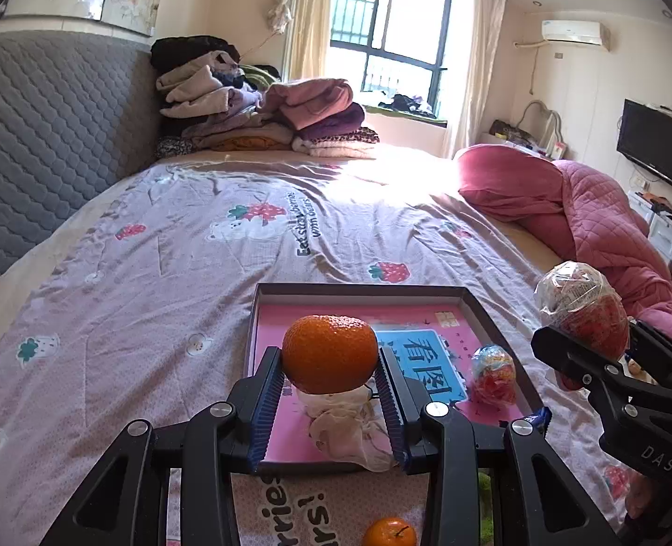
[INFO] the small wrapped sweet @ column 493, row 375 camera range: 248 mm
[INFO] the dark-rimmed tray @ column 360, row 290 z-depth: 381 mm
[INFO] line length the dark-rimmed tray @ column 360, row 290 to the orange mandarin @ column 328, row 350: 280 mm
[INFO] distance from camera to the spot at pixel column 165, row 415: 208 mm
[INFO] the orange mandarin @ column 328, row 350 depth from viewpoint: 104 mm
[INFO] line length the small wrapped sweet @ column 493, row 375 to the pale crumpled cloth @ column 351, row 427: 160 mm
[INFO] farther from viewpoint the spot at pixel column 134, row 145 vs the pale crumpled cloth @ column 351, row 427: the spot at pixel column 134, row 145
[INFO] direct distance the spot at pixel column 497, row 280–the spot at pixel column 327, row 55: 2460 mm
